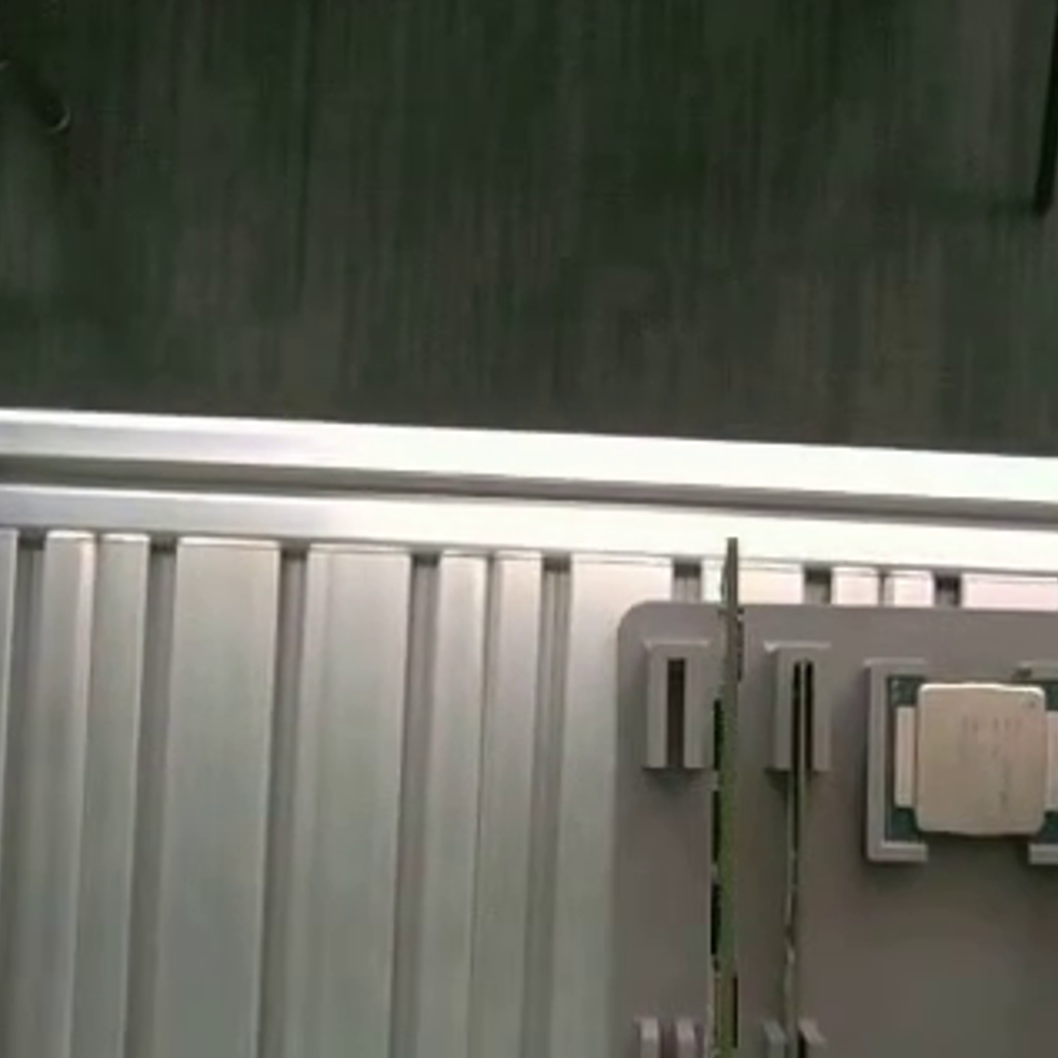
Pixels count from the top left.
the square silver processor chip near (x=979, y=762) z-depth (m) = 0.380
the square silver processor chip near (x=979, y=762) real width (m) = 0.041
